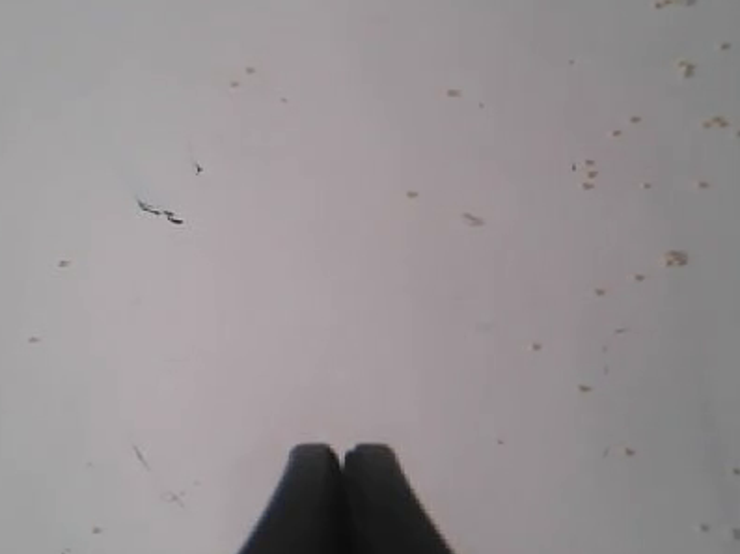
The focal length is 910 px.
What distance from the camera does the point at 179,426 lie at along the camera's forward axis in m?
0.256

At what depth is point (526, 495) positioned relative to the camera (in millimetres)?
249

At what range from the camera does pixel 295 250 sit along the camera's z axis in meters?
0.253

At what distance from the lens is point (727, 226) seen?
24.4 centimetres

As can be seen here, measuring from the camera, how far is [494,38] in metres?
0.249

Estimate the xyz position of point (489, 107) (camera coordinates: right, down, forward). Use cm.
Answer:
(3.2, -4.6, 24.9)

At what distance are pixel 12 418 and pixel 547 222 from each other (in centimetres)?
16.0

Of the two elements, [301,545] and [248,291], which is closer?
[301,545]

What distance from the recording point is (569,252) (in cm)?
24.8

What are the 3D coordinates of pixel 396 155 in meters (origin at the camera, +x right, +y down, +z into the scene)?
(0.007, -0.033, 0.251)

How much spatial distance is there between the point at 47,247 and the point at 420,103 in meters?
0.113

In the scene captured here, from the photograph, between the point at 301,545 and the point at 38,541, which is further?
the point at 38,541

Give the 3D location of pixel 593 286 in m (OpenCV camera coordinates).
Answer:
(0.059, 0.002, 0.247)

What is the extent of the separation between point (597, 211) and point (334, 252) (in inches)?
2.80

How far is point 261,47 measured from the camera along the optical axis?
0.834ft

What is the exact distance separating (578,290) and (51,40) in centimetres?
16.3

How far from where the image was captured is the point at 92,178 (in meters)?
0.258

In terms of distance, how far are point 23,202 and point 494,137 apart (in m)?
0.134

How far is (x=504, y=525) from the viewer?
249 millimetres

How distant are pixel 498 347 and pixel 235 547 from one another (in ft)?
0.301

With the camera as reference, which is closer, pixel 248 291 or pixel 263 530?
pixel 263 530
